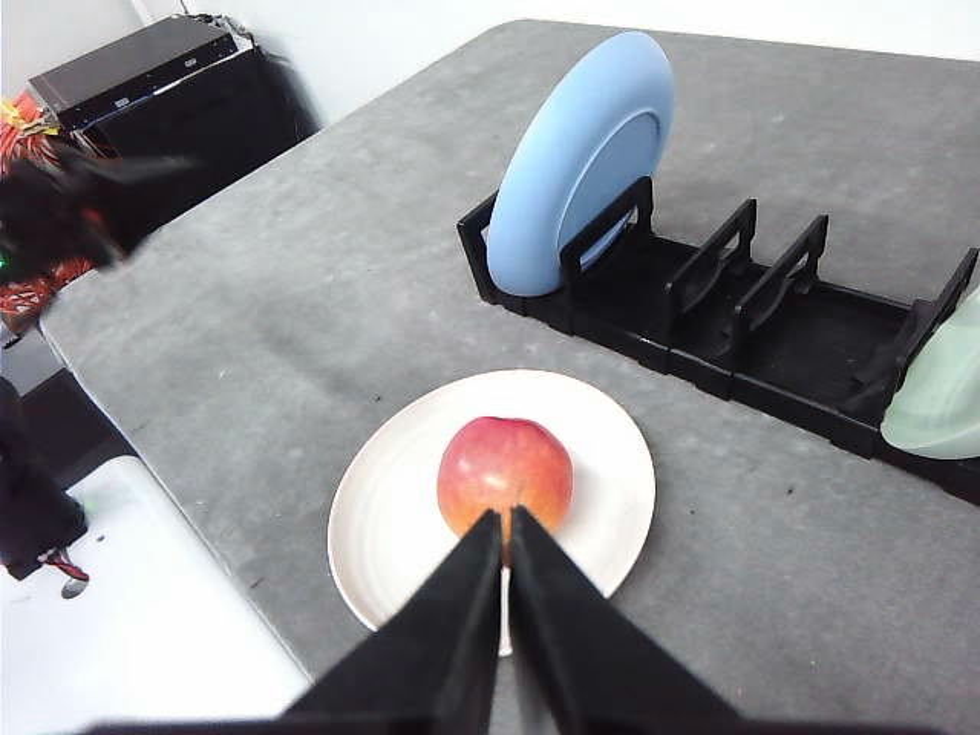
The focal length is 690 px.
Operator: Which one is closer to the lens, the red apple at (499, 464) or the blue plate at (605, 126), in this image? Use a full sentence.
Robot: Weighing the red apple at (499, 464) against the blue plate at (605, 126) for camera distance, the nearer is the red apple.
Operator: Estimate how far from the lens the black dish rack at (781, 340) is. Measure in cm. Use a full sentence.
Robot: Measured from the camera, the black dish rack at (781, 340) is 46.8cm away.
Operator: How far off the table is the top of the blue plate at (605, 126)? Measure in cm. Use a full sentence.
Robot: Measured up from the table, the highest point of the blue plate at (605, 126) is at 18.5cm.
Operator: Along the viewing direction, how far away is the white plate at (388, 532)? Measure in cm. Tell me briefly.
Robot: The depth of the white plate at (388, 532) is 43.4cm.
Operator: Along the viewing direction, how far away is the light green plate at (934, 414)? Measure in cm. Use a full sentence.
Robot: In this image, the depth of the light green plate at (934, 414) is roughly 37.9cm.
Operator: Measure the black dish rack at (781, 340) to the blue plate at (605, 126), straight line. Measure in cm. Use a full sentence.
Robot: The Euclidean distance from the black dish rack at (781, 340) to the blue plate at (605, 126) measures 18.5cm.
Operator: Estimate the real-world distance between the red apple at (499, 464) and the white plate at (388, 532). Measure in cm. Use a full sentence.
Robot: Taking depth into account, the red apple at (499, 464) and the white plate at (388, 532) are 11.0cm apart.
